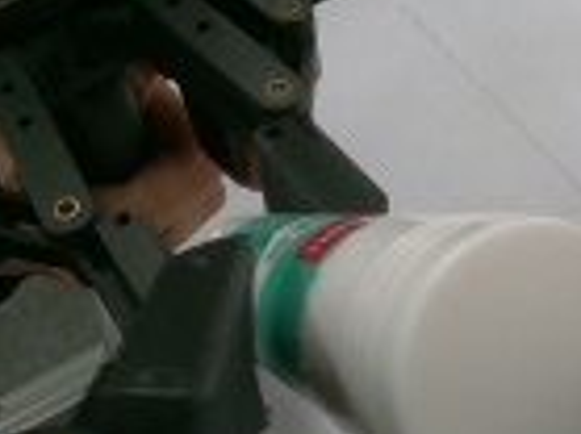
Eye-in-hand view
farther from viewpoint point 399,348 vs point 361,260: Point 361,260.
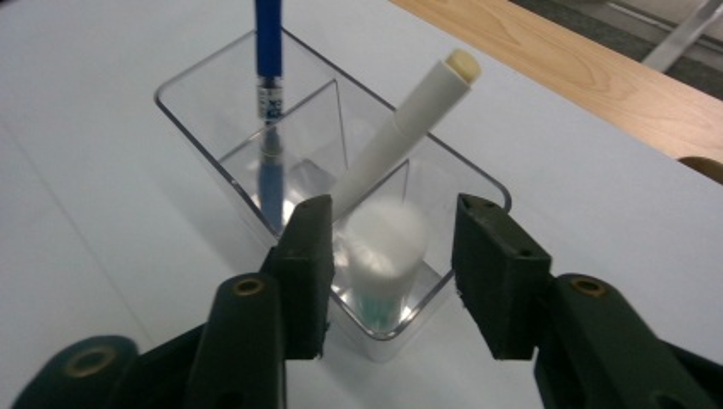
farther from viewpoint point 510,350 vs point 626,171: Point 626,171.
